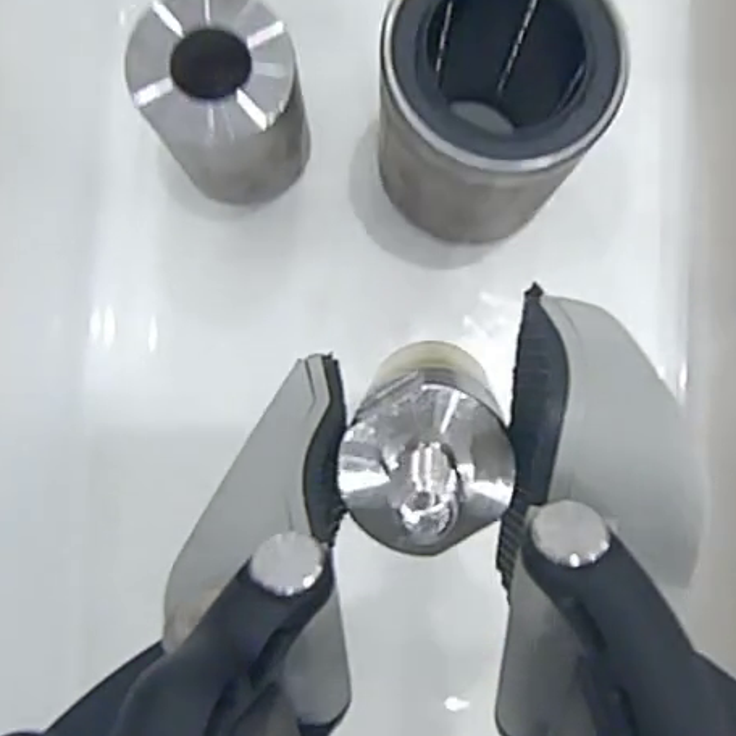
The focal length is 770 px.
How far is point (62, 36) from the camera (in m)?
0.211
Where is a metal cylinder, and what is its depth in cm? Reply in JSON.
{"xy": [501, 39], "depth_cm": 18.0}
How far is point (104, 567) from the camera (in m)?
0.210
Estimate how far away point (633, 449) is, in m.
0.101
